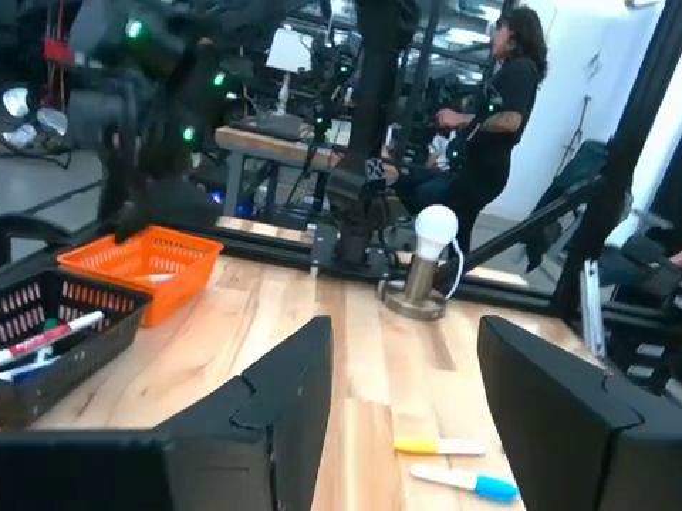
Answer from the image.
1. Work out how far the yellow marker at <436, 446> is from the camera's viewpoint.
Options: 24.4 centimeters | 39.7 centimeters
39.7 centimeters
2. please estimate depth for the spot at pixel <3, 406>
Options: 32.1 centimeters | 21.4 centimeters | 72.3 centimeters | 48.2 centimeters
32.1 centimeters
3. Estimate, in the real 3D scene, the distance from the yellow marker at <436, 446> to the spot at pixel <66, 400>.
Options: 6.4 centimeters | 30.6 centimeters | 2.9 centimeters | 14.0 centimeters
30.6 centimeters
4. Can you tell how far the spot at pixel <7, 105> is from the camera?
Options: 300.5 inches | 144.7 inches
144.7 inches
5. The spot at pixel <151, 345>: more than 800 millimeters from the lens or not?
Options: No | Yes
No
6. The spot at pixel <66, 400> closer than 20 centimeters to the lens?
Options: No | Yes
No
